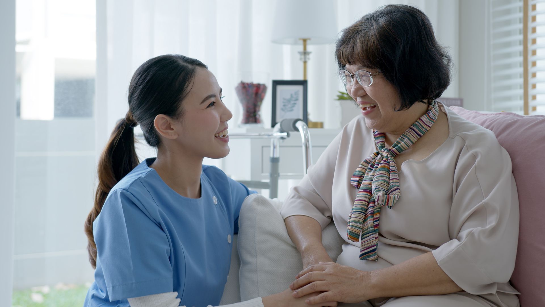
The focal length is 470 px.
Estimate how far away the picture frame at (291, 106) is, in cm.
244.7
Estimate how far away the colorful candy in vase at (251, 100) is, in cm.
236.3
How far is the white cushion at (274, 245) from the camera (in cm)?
125.0
